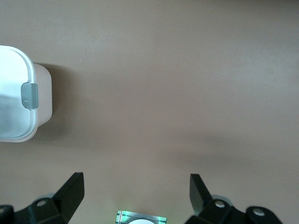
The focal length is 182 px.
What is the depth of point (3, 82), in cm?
43.9
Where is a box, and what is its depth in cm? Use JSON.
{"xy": [18, 93], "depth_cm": 44.6}
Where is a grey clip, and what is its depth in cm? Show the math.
Pixel: (29, 95)
Edges: (28, 82), (30, 109)
Size in pixels = √((30 - 28)² + (109 - 82)²) = 27 px
Physical size ≈ 6.7 cm
Distance from the camera = focal length · physical size / size in pixels = 182 · 6.7 / 27 = 45.2 cm
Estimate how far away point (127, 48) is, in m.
0.574
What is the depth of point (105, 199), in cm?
68.8
